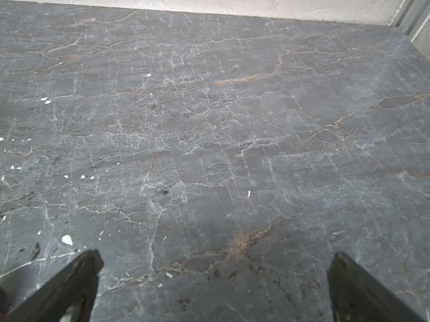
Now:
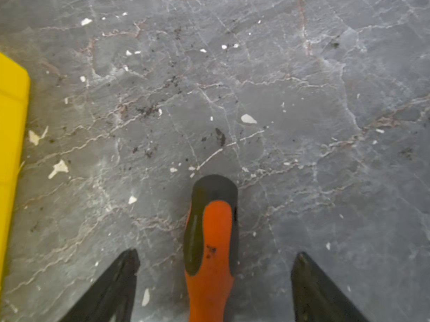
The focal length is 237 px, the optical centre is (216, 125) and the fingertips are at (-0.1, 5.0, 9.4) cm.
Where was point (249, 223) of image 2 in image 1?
out of view
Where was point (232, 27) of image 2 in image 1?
[96, 164]
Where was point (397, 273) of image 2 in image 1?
out of view
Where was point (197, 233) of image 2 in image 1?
out of view
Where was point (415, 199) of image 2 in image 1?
out of view
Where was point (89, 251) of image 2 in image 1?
out of view
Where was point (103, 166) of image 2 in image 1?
out of view
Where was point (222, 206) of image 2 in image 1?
out of view
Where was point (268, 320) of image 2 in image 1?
out of view
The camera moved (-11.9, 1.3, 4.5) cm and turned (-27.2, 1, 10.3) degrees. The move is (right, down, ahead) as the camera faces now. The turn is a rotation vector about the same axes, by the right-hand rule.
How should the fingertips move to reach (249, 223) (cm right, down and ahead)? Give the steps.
Match in image 1: out of view, so can't triangulate
Estimated depth ≈ 12.6 cm
Right of the camera ≈ 1.8 cm
Down from the camera ≈ 4.9 cm
From the fingertips = (right, down, depth) − fingertips = (1.8, 4.9, 12.6) − (-0.1, 5.0, 9.4) = (1.9, -0.1, 3.2) cm
Would the fingertips close on that exact spot? no
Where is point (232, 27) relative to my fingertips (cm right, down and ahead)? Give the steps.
Match in image 1: (96, 164)
Lens distortion: small
Corrected for the turn = (96, 164) rotated by (27.2, -1, -10.3) degrees = (88, 72)
Parallax in x = 88 − 232 = -144 px
Pixels from centre = 88 − 216 = -128 px
Depth = (focal length × move right − pixels from centre × move ahead) / parallax = (237 × (-11.9) − (-128) × 4.5) / (-144) = (-2820.3 − (-576)) / (-144) = -2244.3 / (-144) = 15.6 cm
Right of the camera ≈ 1.0 cm
Down from the camera ≈ -6.0 cm
From the fingertips = (right, down, depth) − fingertips = (1.0, -6.0, 15.6) − (-0.1, 5.0, 9.4) = (1.1, -11.0, 6.2) cm
Would the fingertips close on that exact spot? no
